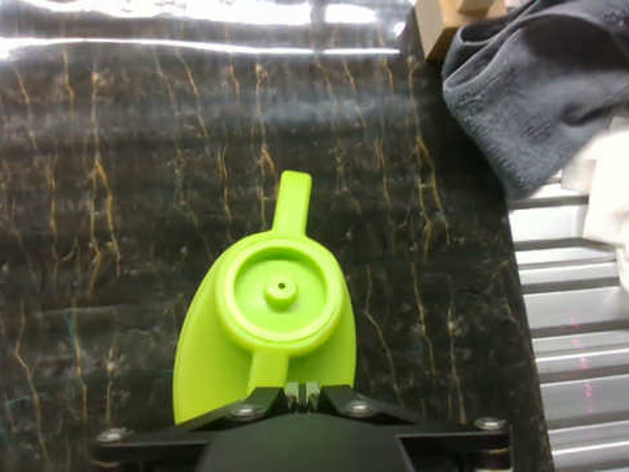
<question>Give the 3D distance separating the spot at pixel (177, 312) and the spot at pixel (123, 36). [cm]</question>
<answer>Somewhere around 26.1cm.</answer>
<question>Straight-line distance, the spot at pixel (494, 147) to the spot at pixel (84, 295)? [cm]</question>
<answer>Straight line: 37.4cm.</answer>
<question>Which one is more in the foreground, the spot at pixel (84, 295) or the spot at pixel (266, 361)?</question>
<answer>The closer one is the spot at pixel (266, 361).</answer>
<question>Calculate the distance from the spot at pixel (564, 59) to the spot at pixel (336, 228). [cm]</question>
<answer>My estimate is 25.6cm.</answer>
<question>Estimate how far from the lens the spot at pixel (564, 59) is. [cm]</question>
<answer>Roughly 53.7cm from the viewpoint.</answer>
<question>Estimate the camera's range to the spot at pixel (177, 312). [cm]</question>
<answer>Roughly 50.8cm.</answer>
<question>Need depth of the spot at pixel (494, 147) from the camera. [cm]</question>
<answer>The depth is 51.8cm.</answer>
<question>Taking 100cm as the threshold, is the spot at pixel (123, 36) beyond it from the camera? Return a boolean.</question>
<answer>false</answer>
